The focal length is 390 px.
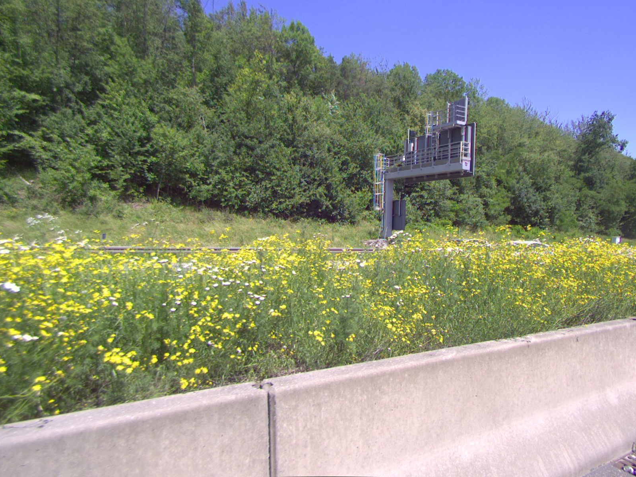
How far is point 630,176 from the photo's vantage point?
244 ft

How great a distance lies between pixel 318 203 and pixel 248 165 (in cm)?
691

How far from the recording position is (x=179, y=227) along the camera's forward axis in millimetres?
25120

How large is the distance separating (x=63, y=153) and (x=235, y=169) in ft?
39.3

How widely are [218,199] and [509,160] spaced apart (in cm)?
4000

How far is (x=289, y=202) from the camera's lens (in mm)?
33646

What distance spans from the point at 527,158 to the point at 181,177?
47.2 metres

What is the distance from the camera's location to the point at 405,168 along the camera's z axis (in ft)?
98.1

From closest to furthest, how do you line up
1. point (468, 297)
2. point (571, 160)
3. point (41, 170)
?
1. point (468, 297)
2. point (41, 170)
3. point (571, 160)

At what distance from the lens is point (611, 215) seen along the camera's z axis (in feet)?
213

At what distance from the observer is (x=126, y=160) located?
29.0 metres

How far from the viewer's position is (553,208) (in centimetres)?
5373

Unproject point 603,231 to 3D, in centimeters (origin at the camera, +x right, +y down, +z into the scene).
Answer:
(4901, -106, 6576)

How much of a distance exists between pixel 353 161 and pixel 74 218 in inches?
987

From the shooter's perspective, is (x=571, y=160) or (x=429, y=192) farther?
(x=571, y=160)

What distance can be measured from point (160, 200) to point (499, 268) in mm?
31507

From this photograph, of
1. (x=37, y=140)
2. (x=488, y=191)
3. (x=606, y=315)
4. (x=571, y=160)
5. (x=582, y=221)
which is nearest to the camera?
(x=606, y=315)

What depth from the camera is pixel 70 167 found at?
81.9ft

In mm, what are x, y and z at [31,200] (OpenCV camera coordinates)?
(-16938, -2156, 23786)

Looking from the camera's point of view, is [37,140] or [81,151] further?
[81,151]

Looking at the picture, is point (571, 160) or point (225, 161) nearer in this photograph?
point (225, 161)

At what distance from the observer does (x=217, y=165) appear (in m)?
31.7

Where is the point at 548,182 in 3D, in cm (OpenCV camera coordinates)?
(3251, -760, 5425)
